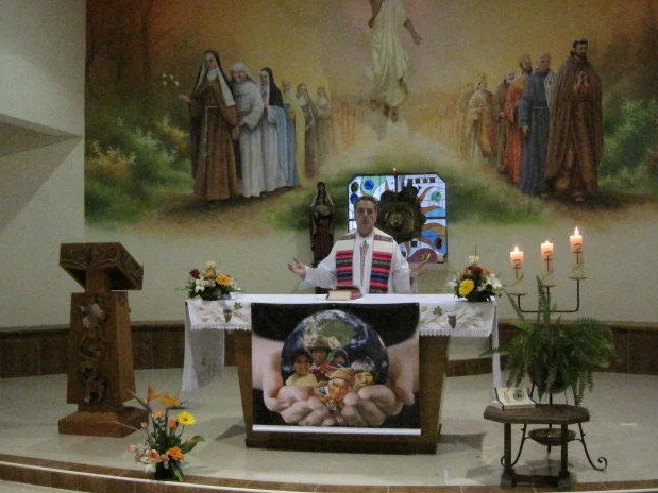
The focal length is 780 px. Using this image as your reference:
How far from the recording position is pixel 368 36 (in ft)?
33.3

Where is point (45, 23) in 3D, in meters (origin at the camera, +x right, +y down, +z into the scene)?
(-3.50, -2.75, 9.66)

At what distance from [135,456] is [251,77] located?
653 centimetres

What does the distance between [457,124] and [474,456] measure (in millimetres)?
5571

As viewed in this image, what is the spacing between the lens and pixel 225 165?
1028cm

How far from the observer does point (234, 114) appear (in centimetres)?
1031

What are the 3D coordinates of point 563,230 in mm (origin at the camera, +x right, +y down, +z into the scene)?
(2902, -204, 9543)

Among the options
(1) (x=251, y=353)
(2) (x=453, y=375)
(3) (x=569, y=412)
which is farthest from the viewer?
(2) (x=453, y=375)

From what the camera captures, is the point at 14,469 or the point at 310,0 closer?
the point at 14,469

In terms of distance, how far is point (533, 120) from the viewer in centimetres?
965

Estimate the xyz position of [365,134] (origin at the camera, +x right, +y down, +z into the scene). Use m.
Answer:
(0.47, -1.47, 10.16)

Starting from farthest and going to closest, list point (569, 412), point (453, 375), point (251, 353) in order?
point (453, 375), point (251, 353), point (569, 412)

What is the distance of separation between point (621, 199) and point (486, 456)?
5.21 meters

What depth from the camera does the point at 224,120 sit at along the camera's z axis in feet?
33.8

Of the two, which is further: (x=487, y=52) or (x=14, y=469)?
(x=487, y=52)

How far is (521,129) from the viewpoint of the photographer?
31.7 feet

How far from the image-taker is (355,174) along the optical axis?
10.1 metres

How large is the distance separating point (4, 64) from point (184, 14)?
264 cm

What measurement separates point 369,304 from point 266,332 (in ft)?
2.50

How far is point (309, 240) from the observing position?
400 inches

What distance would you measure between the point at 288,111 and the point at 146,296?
3.11m

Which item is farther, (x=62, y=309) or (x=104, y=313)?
(x=62, y=309)

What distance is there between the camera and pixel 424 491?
14.5 ft
